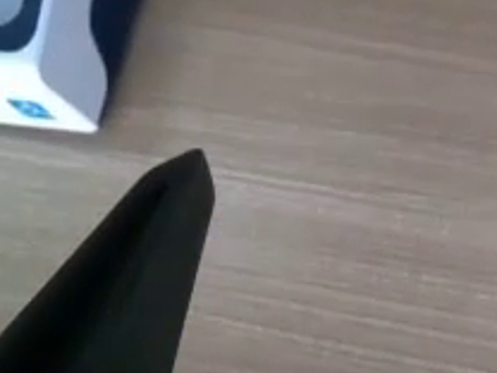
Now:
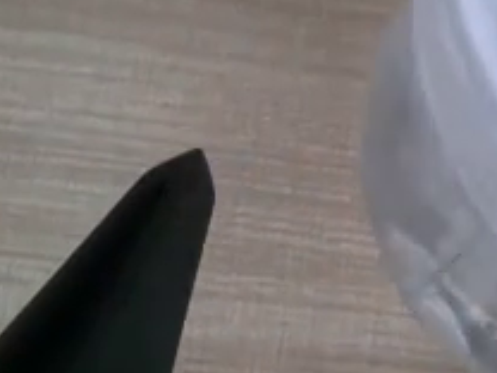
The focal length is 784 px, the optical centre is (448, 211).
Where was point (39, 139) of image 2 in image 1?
[433, 119]
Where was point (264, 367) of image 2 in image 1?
out of view
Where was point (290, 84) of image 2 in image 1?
out of view
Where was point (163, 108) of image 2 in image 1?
out of view
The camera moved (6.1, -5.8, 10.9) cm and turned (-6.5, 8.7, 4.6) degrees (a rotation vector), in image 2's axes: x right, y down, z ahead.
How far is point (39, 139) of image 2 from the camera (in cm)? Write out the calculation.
Match in image 1: (433, 119)
Lens distortion: small
Without the rotation = (433, 119) rotated by (6.5, -8.7, -4.6) degrees = (300, 31)
Disparity in x = 300 - 39 = 261 px
Pixels from centre = 300 - 448 = -148 px
Depth = (focal length * move right - pixels from centre * move ahead) / disparity = (784 * 6.1 - (-148) * 10.9) / 261 = (4782.4 - (-1613.2)) / 261 = 6395.6 / 261 = 24.5 cm
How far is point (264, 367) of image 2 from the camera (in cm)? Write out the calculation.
Match in image 1: out of view, so can't triangulate
Depth by eye ≈ 23.1 cm
